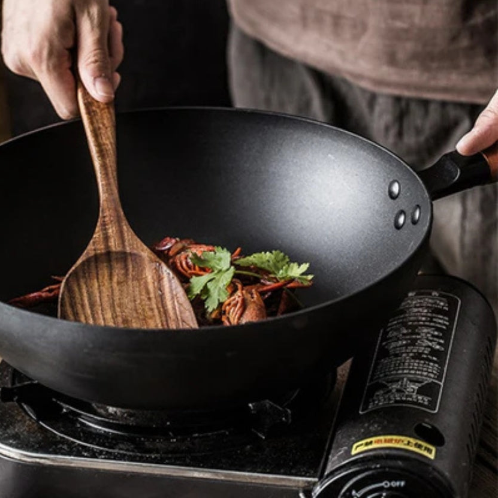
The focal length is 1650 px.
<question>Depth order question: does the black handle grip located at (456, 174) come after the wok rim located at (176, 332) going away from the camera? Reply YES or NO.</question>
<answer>YES</answer>
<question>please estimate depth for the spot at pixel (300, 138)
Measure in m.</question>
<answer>It's 1.189 m away.</answer>
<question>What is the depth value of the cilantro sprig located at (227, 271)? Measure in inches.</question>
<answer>Approximately 42.4 in.</answer>
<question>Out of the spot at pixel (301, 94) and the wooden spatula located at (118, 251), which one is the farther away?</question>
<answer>The spot at pixel (301, 94) is the more distant one.</answer>
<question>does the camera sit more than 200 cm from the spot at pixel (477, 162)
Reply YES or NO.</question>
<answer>NO</answer>
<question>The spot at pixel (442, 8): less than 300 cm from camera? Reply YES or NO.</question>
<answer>YES</answer>
